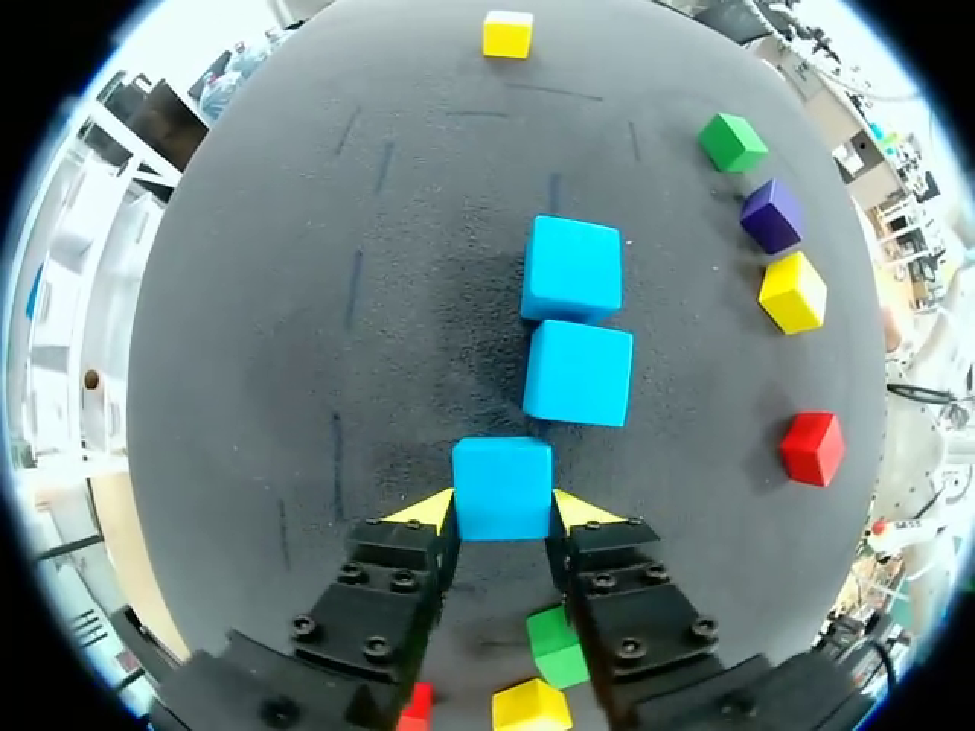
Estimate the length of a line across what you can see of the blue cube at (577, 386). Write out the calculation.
Physical size ≈ 2.9 cm
Opposite edges: (573, 421), (585, 326)
Size in the image = √((585 − 573)² + (421 − 326)²) = 96 px
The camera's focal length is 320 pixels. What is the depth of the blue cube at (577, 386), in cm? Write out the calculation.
Depth = focal length × physical size / size in the image = 320 × 2.9 / 96 = 9.7 cm
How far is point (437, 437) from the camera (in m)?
0.118
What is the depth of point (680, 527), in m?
0.121
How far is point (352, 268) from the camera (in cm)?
12.1
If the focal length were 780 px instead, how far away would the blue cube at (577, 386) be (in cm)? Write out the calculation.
Depth = focal length × physical size / size in the image = 780 × 2.9 / 96 = 23.6 cm
